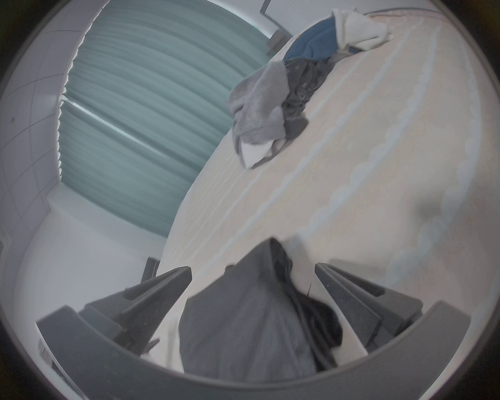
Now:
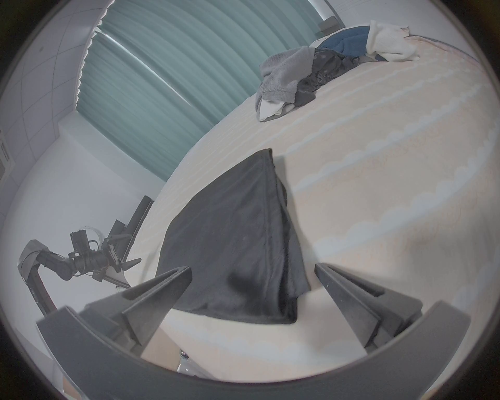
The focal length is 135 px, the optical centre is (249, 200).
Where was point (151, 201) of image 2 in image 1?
[157, 261]
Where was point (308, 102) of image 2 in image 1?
[303, 131]
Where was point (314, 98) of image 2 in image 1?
[307, 122]
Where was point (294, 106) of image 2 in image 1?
[286, 140]
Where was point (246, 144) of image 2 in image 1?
[240, 206]
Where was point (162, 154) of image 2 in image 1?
[155, 212]
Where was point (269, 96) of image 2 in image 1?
[251, 137]
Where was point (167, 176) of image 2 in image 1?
[166, 232]
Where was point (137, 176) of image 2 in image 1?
[135, 239]
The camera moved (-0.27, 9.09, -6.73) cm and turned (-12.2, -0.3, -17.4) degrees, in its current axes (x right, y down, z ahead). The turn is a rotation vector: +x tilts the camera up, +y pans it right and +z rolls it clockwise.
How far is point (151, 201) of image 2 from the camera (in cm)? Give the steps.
Match in image 1: (157, 261)
Lens distortion: too large to triangulate
Depth by eye ≈ 216.6 cm
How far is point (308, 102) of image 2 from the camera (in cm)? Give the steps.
Match in image 1: (303, 131)
Lens distortion: too large to triangulate
Depth by eye ≈ 24.5 cm
